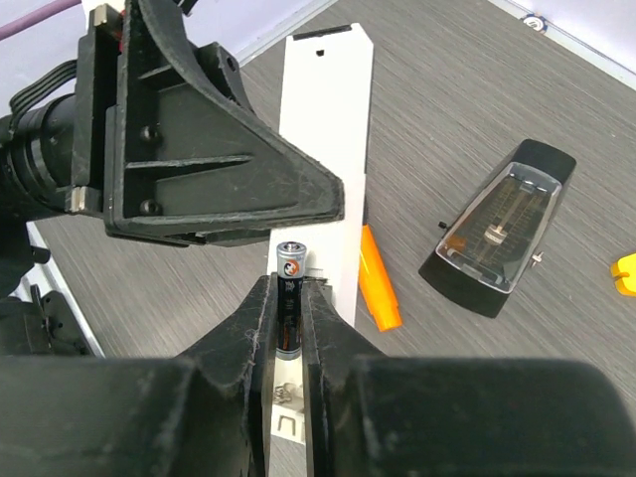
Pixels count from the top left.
The 3D distance between the spot at pixel [616, 58] and the spot at pixel [402, 224] comes to 15 in.
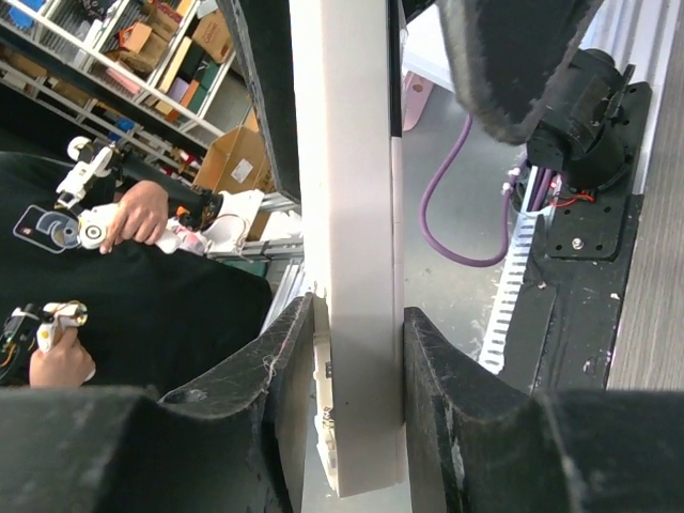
The 3D distance between the spot at pixel [233, 300] and the spot at pixel [405, 226] comes to 21 in.
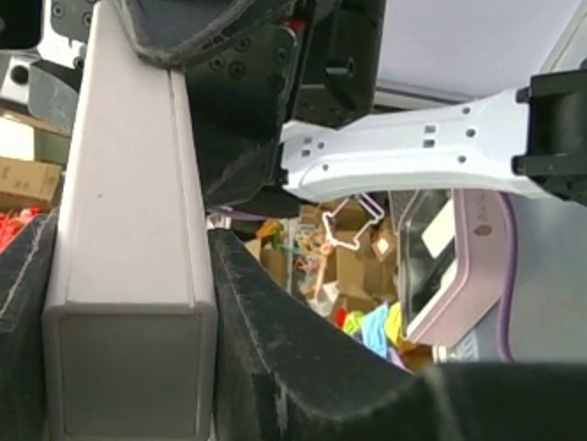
The 3D distance between the spot at pixel [14, 357] and the spot at pixel [330, 140] comes to 20 in.
